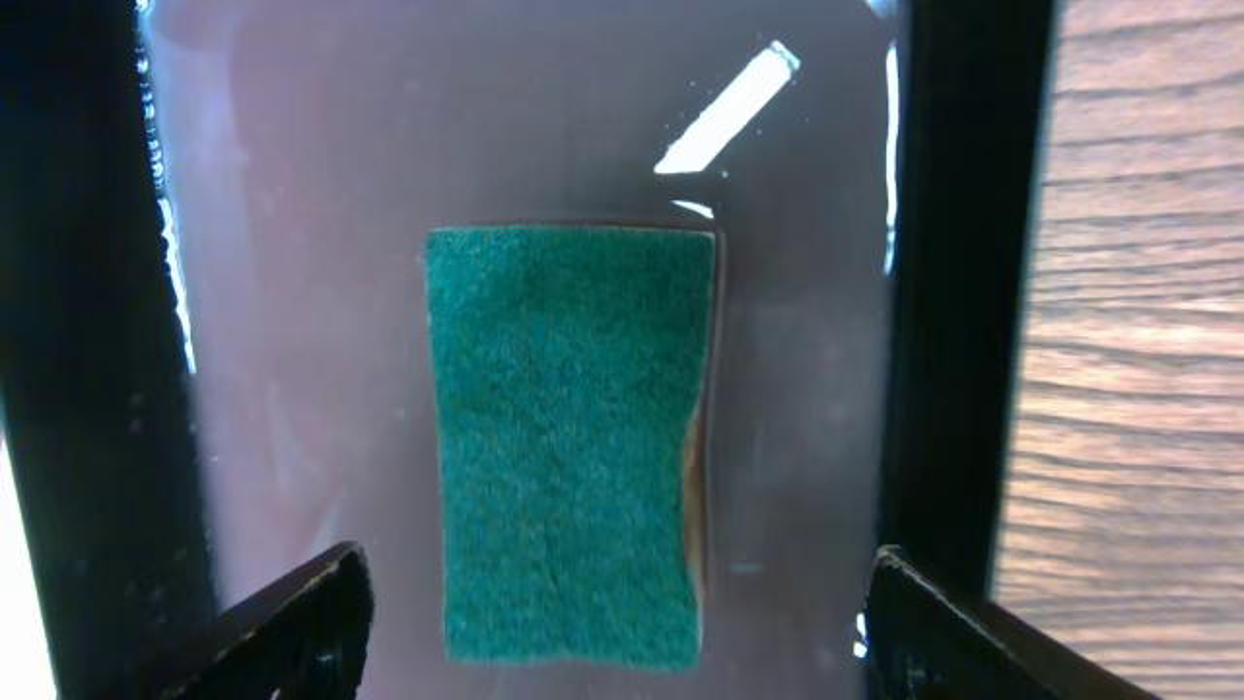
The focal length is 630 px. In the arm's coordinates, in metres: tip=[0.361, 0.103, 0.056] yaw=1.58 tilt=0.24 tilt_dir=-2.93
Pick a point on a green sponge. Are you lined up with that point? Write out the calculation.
Green sponge: pixel (568, 304)
Where the gripper would land: (623, 498)
Offset right in the image ≈ -0.011 m
Offset up in the image ≈ 0.037 m
Image right, in the arm's axes = (cos(yaw), sin(yaw)) = (cos(1.58), sin(1.58)) = (-0.009, 1.000)
Image up, in the arm's axes = (-sin(yaw), cos(yaw)) = (-1.000, -0.009)
Move = offset right × image right + offset up × image up = -0.011 × (-0.009, 1.000) + 0.037 × (-1.000, -0.009) = (-0.037, -0.011) m
New position = tip + move = (0.361, 0.103) + (-0.037, -0.011) = (0.324, 0.092) m
Length of the move = √((-0.037)² + (-0.011)²) = 0.039 m
Lined up (within 0.02 m)? 0.039 ≥ 0.02, so no
